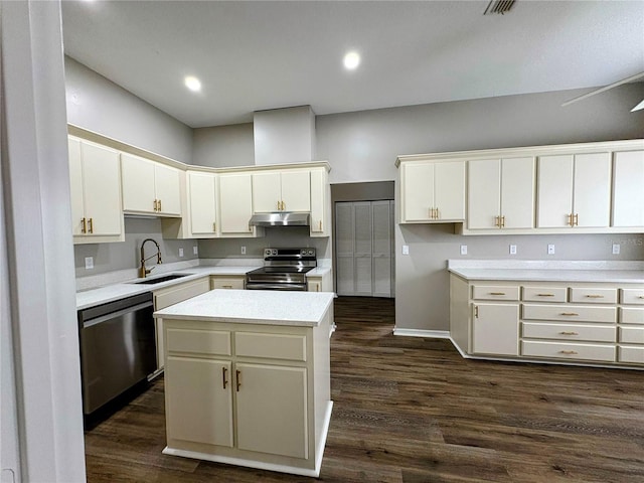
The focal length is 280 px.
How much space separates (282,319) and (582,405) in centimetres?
259

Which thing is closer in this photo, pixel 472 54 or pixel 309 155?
pixel 472 54

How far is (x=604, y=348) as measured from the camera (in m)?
2.82

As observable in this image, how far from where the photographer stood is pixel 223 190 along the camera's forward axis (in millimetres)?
3949

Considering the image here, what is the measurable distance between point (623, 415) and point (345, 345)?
8.06 ft

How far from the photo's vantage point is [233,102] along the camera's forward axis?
12.0 ft

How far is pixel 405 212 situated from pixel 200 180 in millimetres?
2739

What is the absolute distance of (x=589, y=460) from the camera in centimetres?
178

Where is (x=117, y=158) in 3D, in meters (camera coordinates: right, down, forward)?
(-1.96, -0.80, 2.72)

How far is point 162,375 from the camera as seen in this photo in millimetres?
2902

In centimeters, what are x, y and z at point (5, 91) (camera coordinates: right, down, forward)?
(-41, -19, 37)

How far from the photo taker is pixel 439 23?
234 cm

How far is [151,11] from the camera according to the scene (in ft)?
7.07

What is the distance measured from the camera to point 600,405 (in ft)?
7.57

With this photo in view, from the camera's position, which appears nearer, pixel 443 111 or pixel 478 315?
pixel 478 315

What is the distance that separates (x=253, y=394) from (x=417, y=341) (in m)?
2.57

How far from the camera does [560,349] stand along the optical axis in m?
2.90

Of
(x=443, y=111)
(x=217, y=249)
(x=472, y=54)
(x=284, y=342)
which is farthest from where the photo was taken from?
(x=217, y=249)

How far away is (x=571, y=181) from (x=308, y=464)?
3.73 meters

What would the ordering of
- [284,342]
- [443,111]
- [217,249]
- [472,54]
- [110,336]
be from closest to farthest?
[284,342]
[110,336]
[472,54]
[443,111]
[217,249]

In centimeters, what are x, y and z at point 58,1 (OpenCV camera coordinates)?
(-39, -36, 42)

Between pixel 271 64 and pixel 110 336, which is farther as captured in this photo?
pixel 271 64

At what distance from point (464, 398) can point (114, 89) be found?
469 centimetres
